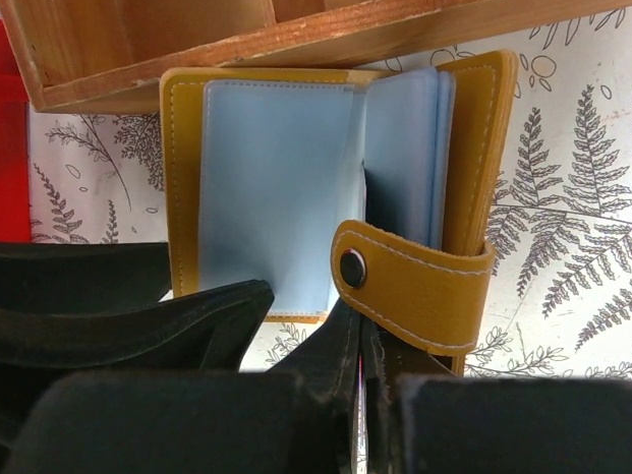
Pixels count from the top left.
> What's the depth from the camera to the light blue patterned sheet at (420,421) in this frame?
The camera can't see the light blue patterned sheet from here.
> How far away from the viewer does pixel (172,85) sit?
About 0.131 m from the camera.
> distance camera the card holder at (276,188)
About 0.145 m from the camera.
